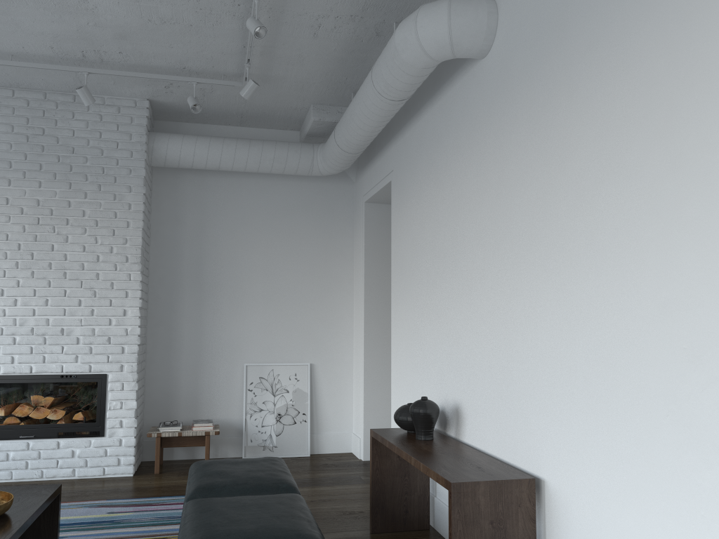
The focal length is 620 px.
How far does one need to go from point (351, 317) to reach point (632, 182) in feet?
14.3

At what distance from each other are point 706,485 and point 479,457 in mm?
1355

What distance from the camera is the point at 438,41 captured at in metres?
3.26

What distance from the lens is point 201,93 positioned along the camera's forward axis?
210 inches

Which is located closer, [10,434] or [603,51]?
[603,51]

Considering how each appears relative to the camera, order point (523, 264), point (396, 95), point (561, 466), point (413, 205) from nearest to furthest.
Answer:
point (561, 466) < point (523, 264) < point (396, 95) < point (413, 205)

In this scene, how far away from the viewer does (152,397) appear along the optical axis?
5.80 metres

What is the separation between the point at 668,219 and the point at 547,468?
1.21 meters

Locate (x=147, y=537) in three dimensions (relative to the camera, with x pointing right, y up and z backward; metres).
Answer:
(-1.24, -1.57, -3.65)

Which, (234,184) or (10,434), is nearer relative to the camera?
(10,434)

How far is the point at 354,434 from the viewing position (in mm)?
6090

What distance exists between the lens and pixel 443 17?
3.21 m

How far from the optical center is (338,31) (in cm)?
418

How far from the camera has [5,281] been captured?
5060 millimetres

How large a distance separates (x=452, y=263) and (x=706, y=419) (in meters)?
2.04

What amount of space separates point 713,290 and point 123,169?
4.78 metres

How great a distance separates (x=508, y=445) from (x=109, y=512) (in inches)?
108

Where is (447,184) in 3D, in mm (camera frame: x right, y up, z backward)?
(543, 526, -3838)

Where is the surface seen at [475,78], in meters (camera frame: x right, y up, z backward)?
(0.64, 1.07, -3.47)

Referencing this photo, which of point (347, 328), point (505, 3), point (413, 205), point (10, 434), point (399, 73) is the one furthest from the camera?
point (347, 328)

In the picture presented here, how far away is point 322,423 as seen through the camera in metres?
6.14

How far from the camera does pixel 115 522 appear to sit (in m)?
3.92
